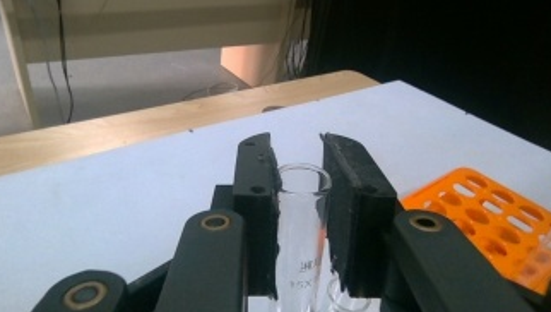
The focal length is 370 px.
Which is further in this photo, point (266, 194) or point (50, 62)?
point (50, 62)

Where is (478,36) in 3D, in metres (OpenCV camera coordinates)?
(0.598, -0.351, 1.121)

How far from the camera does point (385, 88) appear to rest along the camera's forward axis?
61.0 centimetres

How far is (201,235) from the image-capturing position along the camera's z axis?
0.226 feet

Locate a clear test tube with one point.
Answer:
(300, 239)

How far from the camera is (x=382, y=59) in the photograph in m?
1.42

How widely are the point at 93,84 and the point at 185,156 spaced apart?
183.6cm

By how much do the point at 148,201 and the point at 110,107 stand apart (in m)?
1.64

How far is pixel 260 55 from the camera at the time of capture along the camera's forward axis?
203.5 centimetres

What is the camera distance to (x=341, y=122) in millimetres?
486

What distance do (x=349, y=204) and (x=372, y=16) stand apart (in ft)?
4.84

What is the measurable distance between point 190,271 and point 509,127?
1.24m

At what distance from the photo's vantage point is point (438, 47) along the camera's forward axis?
4.036ft

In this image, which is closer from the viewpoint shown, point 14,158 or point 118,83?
point 14,158

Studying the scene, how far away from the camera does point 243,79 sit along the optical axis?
88.10 inches

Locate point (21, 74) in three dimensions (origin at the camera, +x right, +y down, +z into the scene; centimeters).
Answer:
(-94.0, -30.1, 133.0)

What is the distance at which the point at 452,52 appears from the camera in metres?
1.20

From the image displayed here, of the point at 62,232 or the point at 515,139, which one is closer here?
the point at 62,232
